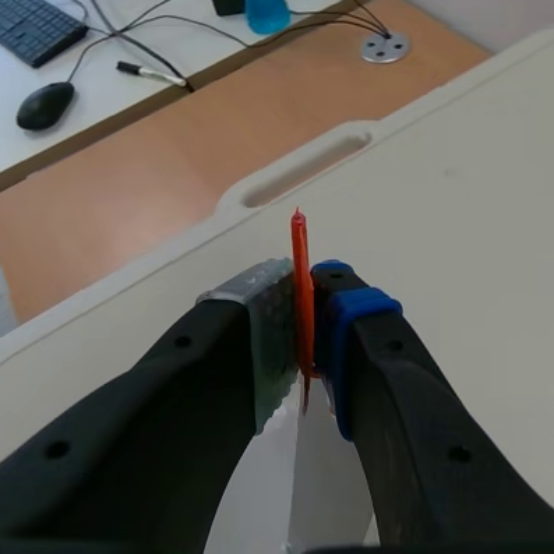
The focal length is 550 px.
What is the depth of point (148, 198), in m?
0.684
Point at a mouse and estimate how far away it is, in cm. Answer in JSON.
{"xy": [41, 110], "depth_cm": 77.6}
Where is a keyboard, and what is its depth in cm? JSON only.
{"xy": [20, 20], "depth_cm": 94.8}
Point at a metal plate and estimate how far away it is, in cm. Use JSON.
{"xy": [380, 49], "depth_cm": 79.2}
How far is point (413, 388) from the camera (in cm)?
7.8
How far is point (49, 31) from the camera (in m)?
0.912
